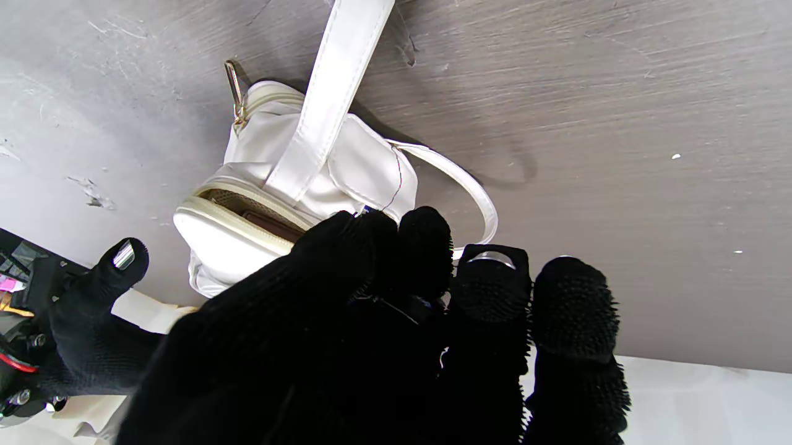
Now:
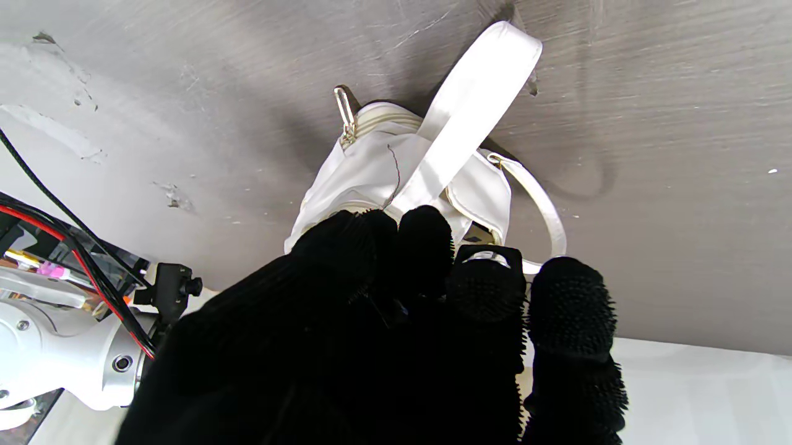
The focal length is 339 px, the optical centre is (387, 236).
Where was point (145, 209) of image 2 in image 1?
[69, 210]
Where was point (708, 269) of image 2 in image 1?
[635, 272]
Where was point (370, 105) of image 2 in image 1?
[257, 84]
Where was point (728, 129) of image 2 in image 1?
[621, 107]
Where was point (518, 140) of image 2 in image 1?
[415, 123]
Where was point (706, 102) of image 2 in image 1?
[592, 74]
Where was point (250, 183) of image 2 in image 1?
[164, 177]
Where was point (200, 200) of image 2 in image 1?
[120, 198]
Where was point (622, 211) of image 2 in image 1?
[537, 207]
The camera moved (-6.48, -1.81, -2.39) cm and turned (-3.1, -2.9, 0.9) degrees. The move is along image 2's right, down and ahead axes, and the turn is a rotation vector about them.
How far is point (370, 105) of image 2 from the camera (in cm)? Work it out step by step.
In image 1: (257, 84)
Lens distortion: small
Corrected for the turn = (257, 84) rotated by (3.1, 2.9, -0.9) degrees = (271, 66)
Disparity in x = 271 - 370 = -99 px
Pixels from centre = 271 - 387 = -116 px
Depth = (focal length · move right - pixels from centre · move ahead) / disparity = (339 · (-6.48) - (-116) · (-2.39)) / (-99) = (-2196.72 - 277.24) / (-99) = -2473.96 / (-99) = 25.0 cm
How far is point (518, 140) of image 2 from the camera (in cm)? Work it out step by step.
In image 1: (415, 123)
Lens distortion: small
Corrected for the turn = (415, 123) rotated by (3.1, 2.9, -0.9) degrees = (431, 101)
Disparity in x = 431 - 518 = -87 px
Pixels from centre = 431 - 387 = 44 px
Depth = (focal length · move right - pixels from centre · move ahead) / disparity = (339 · (-6.48) - 44 · (-2.39)) / (-87) = (-2196.72 - (-105.16)) / (-87) = -2091.56 / (-87) = 24.0 cm
